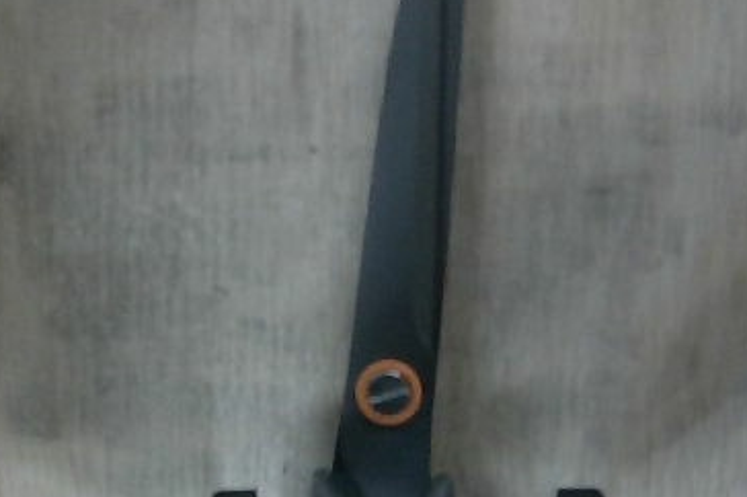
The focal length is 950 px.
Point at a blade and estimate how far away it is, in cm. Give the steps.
Location: (403, 261)
Edges: (370, 195), (448, 201)
Apparent size = √((448 - 370)² + (201 - 195)²) = 78 px
Actual size ≈ 1.2 cm
Depth = focal length · actual size / apparent size = 950 · 1.2 / 78 = 14.6 cm
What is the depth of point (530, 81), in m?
0.15
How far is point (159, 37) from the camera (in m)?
0.15
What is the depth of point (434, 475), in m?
0.15
